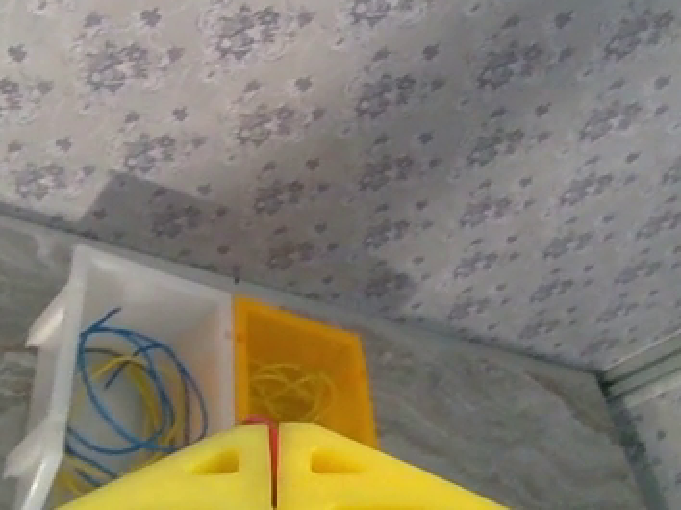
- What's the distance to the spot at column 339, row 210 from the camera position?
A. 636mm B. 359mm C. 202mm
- A.
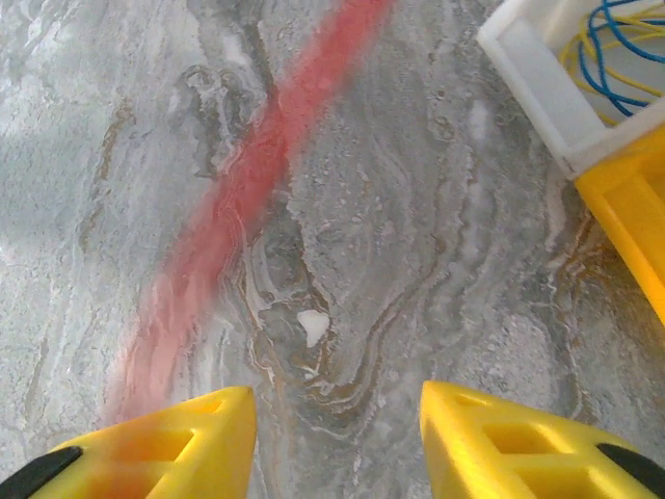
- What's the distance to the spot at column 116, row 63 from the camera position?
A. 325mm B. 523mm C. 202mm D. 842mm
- A.
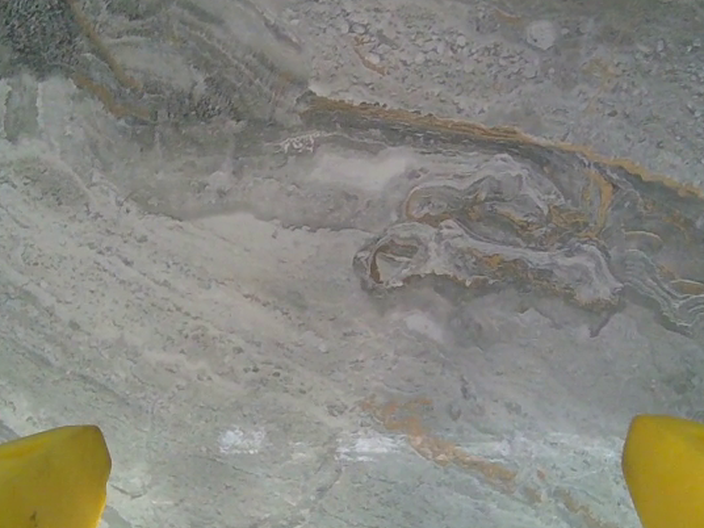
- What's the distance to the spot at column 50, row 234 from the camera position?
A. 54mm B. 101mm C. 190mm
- C.
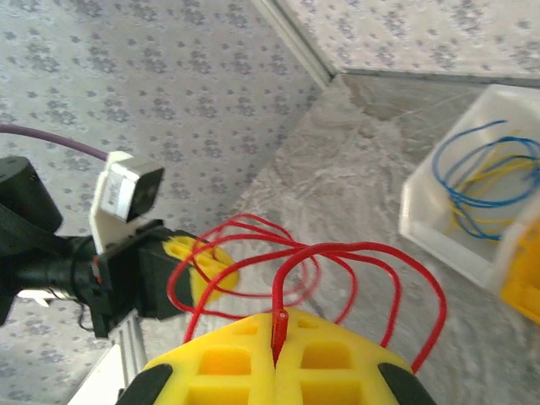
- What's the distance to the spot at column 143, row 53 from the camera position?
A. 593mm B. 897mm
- A.
